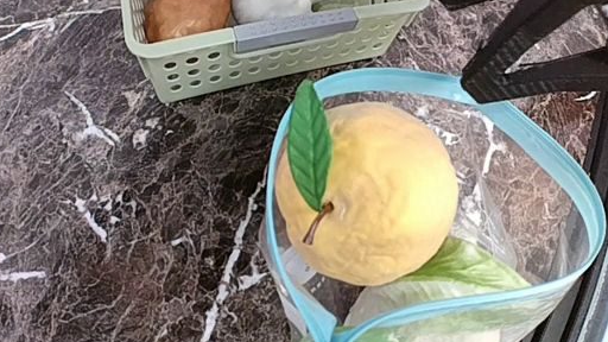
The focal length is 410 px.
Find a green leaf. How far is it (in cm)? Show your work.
Pixel: (308, 139)
Edges: (309, 81), (309, 204)
Size in pixels = 204 - 81 = 123 px
True size ~ 4.5 cm
Depth = focal length * true size / size in pixels = 410 * 4.5 / 123 = 15.0 cm
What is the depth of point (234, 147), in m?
0.292
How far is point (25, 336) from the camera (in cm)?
21.0
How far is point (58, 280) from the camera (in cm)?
23.1
